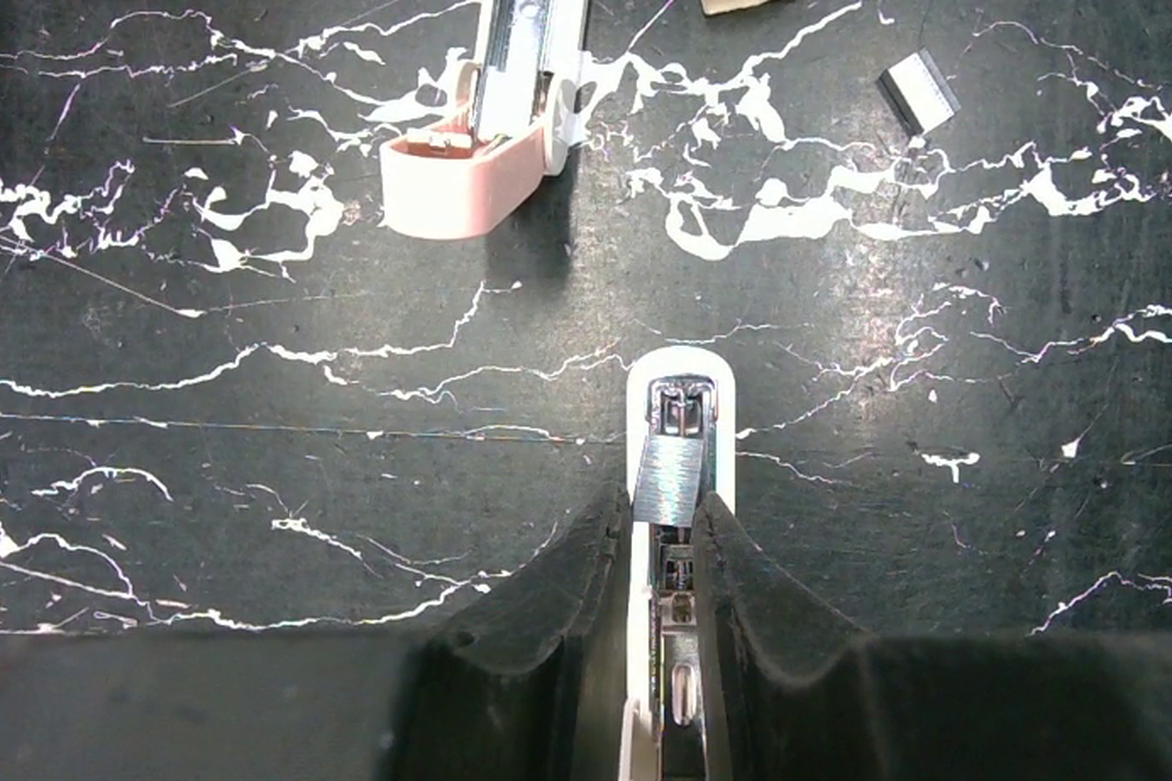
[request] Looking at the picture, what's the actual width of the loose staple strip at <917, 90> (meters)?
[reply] 0.017 metres or so.
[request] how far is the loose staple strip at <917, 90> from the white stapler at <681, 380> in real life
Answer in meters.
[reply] About 0.105 metres.
